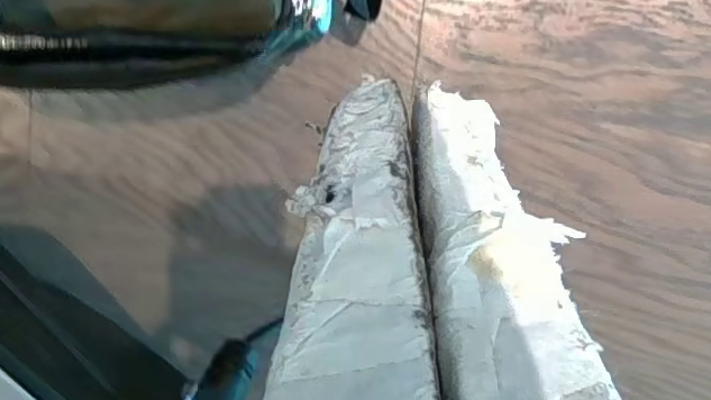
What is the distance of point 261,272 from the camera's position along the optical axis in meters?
0.571

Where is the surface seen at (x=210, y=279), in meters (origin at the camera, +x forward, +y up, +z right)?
(0.572, -0.062, -0.114)

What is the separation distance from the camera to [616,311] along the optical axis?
1.889 feet

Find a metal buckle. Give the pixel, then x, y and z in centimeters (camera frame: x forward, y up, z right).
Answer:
(311, 10), at (39.0, 10.3, -2.4)

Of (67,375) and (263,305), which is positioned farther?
(263,305)

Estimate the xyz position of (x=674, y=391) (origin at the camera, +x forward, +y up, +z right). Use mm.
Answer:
(591, -152, 253)

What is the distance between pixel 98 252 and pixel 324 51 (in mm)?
236

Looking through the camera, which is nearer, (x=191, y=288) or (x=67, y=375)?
(x=67, y=375)

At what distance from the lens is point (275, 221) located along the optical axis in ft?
1.849

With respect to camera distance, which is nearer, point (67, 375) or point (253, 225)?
point (67, 375)

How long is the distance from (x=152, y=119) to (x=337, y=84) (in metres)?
0.142

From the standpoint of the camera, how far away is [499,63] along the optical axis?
0.531m

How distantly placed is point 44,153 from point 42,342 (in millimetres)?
218

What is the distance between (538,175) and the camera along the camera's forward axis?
551mm

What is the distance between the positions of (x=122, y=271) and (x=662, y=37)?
1.459 ft

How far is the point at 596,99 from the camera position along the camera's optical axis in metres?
0.536

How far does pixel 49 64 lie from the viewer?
1.264 ft

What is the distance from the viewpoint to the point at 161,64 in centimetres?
38.7
